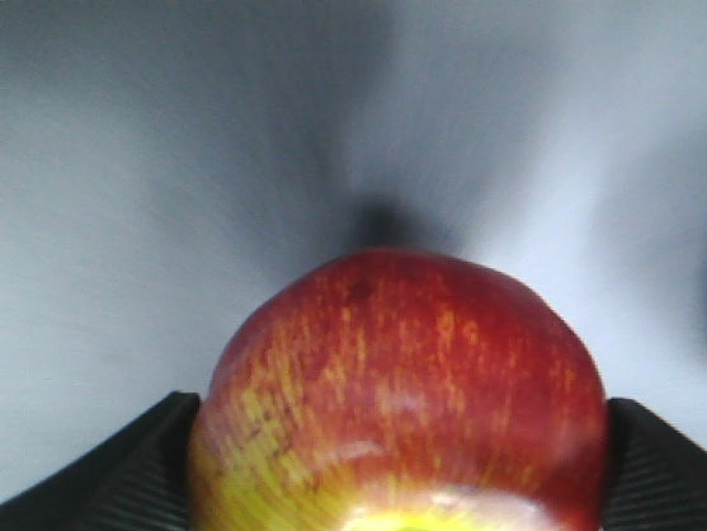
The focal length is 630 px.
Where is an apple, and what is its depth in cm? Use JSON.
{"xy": [399, 443], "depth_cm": 9.0}
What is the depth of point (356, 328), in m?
0.102
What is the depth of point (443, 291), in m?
0.106
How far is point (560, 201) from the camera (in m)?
0.196
